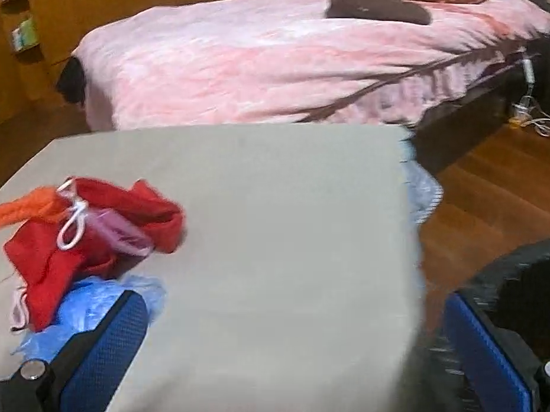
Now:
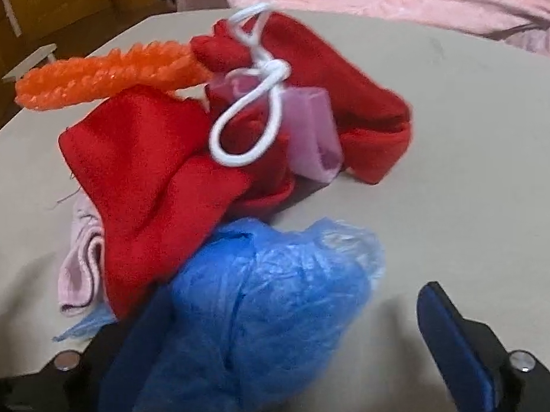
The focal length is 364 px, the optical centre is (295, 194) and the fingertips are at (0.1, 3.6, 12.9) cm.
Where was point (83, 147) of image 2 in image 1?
[14, 249]
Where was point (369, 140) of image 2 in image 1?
[154, 228]
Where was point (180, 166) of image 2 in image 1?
[53, 253]
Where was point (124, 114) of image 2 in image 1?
[29, 232]
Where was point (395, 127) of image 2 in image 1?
[169, 218]
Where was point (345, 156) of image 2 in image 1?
[152, 239]
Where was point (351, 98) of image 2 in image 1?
[135, 207]
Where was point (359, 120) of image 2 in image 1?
[148, 218]
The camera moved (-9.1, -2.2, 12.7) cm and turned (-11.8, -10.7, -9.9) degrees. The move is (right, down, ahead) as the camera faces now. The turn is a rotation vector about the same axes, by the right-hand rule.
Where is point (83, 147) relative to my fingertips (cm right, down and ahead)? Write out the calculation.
Match in image 1: (14, 249)
Lens distortion: too large to triangulate
Estimated depth ≈ 11.1 cm
Right of the camera ≈ -7.5 cm
Down from the camera ≈ -1.7 cm
From the fingertips = (right, down, depth) - fingertips = (-7.5, -1.7, 11.1) - (0.1, 3.6, 12.9) = (-7.6, -5.3, -1.8) cm
Would the fingertips close on that exact spot? no
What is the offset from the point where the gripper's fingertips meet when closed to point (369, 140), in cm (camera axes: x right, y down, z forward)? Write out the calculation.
Match in image 1: (154, 228)
Lens distortion: too large to triangulate
Estimated depth ≈ 16.3 cm
Right of the camera = (x - centre x) · depth / focal length = (369 - 295) · 16.3 / 364 = 3.3 cm
Down from the camera = (y - centre y) · depth / focal length = (140 - 194) · 16.3 / 364 = -2.4 cm
From the fingertips = (right, down, depth) - fingertips = (3.3, -2.4, 16.3) - (0.1, 3.6, 12.9) = (3.2, -6.0, 3.4) cm
Would the fingertips close on that exact spot? no
